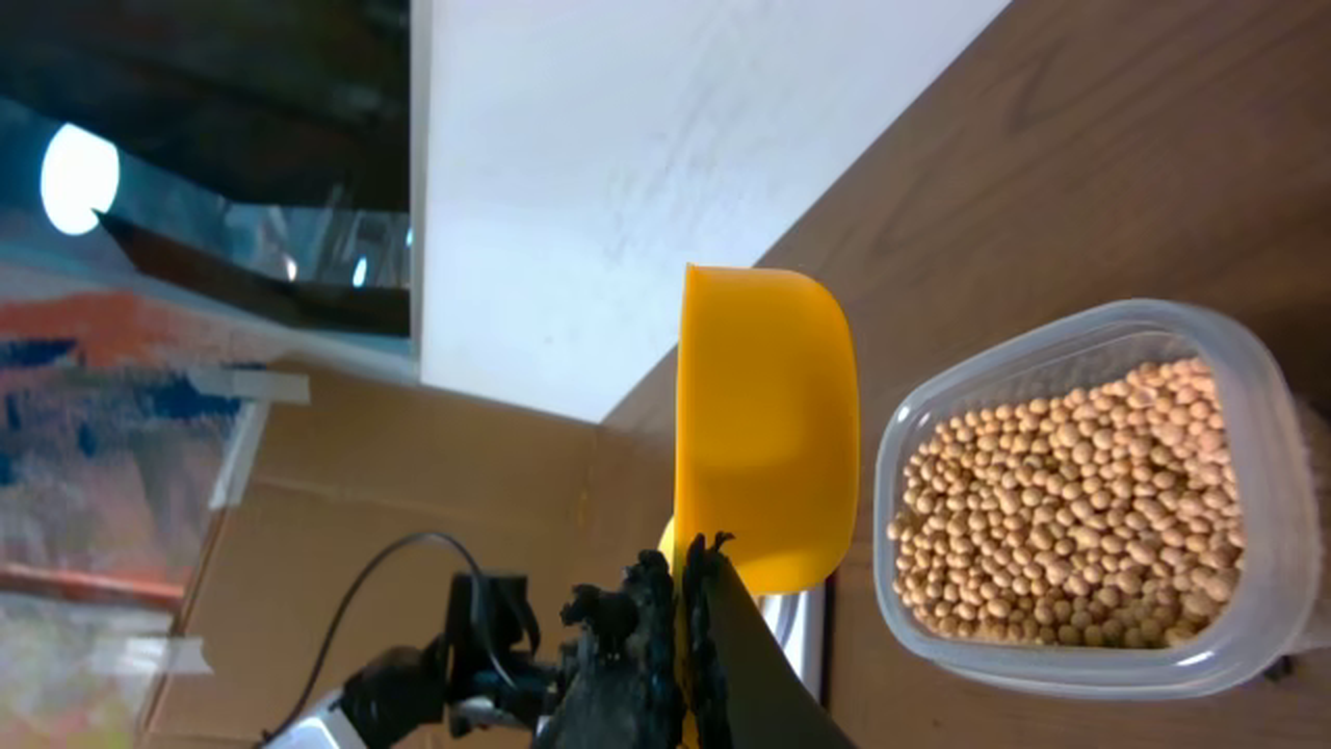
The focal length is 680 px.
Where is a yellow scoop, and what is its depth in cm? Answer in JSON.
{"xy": [770, 398], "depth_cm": 10.9}
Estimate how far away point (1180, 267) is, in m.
0.276
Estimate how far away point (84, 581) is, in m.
1.023
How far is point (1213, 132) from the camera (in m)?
0.276
